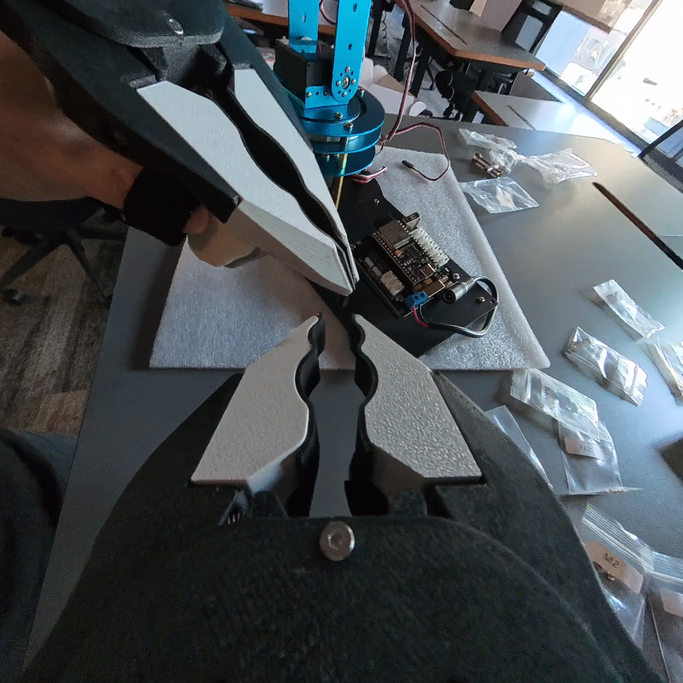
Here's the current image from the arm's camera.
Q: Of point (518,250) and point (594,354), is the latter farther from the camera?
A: No.
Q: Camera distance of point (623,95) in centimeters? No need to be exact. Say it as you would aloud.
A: Two hundred eighty-nine centimetres.
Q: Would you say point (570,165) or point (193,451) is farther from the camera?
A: Point (570,165).
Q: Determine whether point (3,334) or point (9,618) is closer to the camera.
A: Point (9,618).
